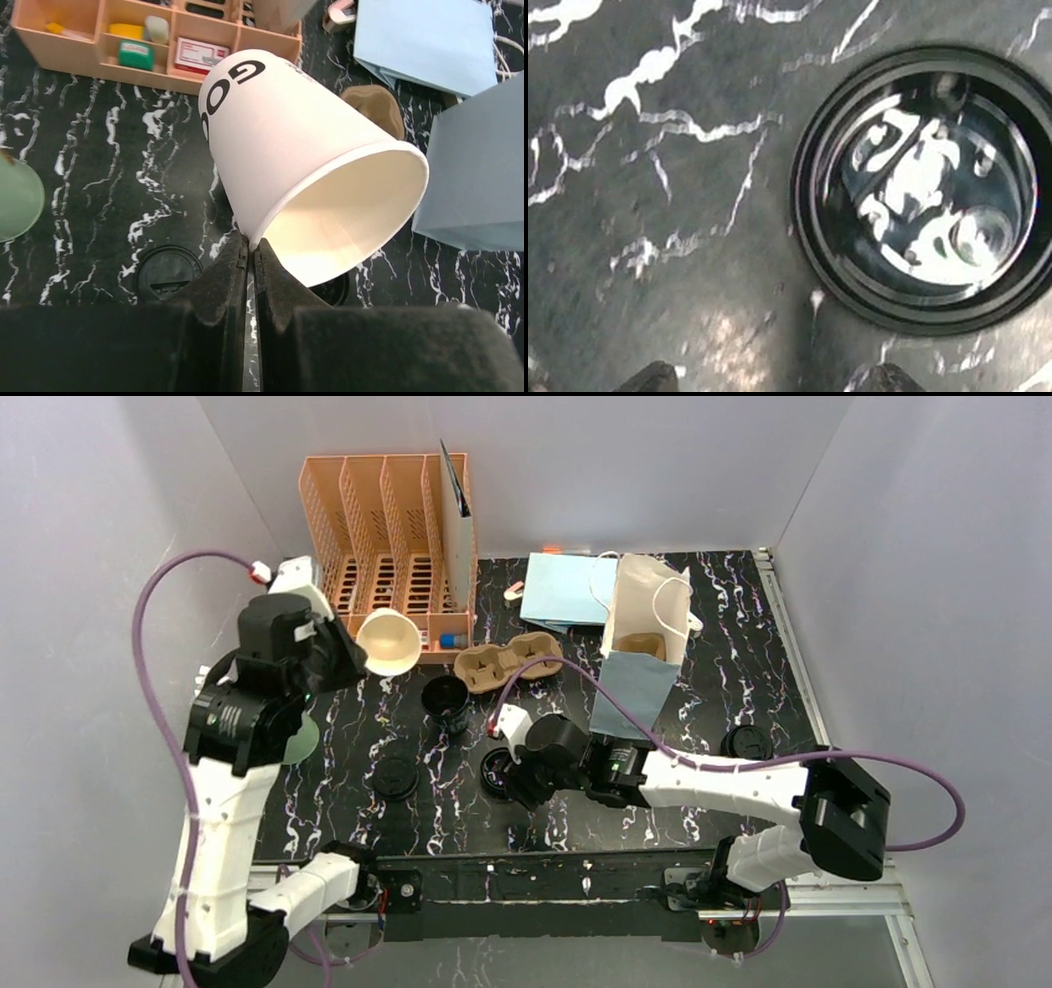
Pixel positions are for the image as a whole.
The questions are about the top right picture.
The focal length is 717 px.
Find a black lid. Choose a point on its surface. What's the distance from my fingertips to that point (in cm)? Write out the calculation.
Where the fingertips would meet: at (766, 378), depth ~ 14.9 cm
Black lid: at (942, 188), depth ~ 23.7 cm
Forward = object depth - fingertip depth = 23.7 - 14.9 = 8.8 cm
Right of the fingertips ~ 5.3 cm
Down from the fingertips ~ -5.2 cm
Straight-line distance = sqrt(forward**2 + right**2 + down**2) = sqrt(8.8**2 + 5.3**2 + (-5.2)**2) = 11.5 cm
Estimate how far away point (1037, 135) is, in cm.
22.7
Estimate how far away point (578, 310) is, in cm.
25.1
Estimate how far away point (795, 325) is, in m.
0.244
